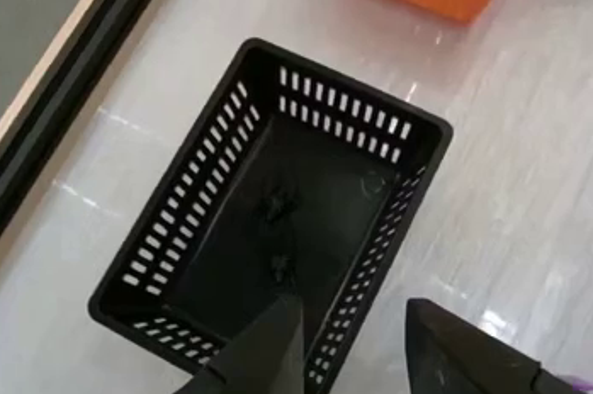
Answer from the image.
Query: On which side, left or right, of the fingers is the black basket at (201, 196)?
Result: Looks like left.
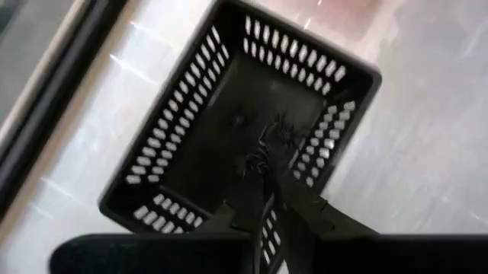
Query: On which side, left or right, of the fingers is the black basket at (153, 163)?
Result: Looks like left.
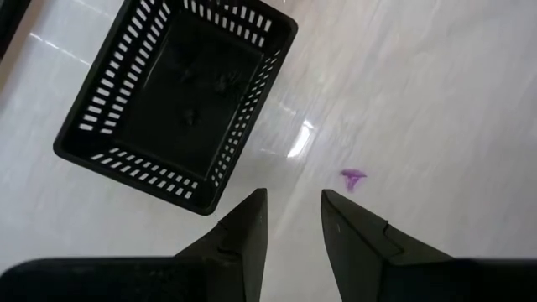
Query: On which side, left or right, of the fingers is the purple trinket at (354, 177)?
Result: Looks like right.
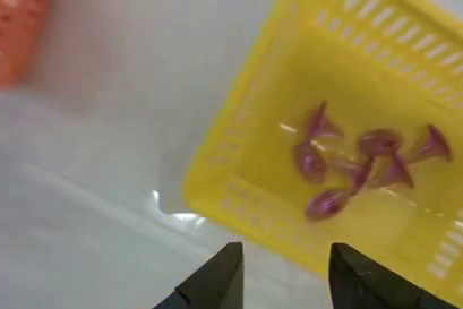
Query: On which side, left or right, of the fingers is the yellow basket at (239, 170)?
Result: Looks like left.
